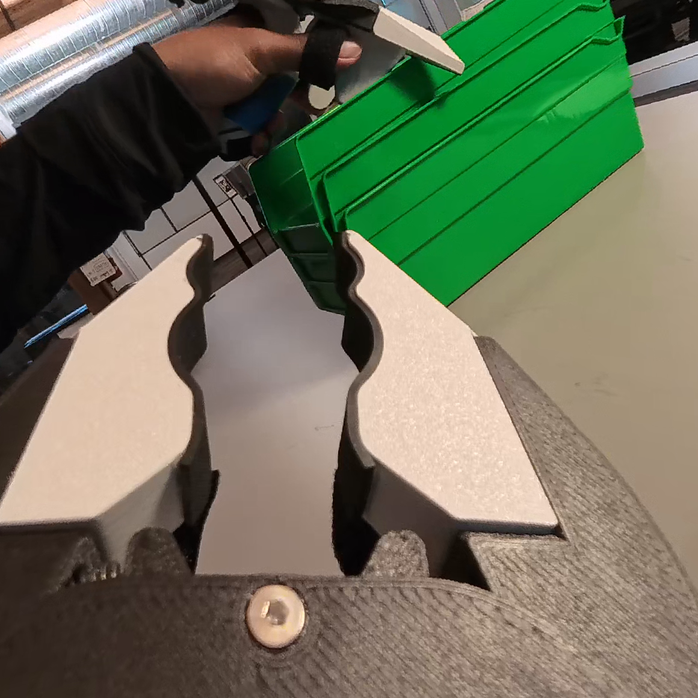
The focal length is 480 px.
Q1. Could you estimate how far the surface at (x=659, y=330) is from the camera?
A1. Around 9.4 inches

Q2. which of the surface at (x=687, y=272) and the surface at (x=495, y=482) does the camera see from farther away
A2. The surface at (x=687, y=272)

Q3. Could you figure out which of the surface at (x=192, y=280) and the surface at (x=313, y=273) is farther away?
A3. The surface at (x=313, y=273)

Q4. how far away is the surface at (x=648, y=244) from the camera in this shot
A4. Around 11.8 inches

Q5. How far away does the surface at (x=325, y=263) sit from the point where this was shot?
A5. Around 13.1 inches

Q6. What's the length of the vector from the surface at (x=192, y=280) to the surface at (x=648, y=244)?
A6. Around 11.1 inches

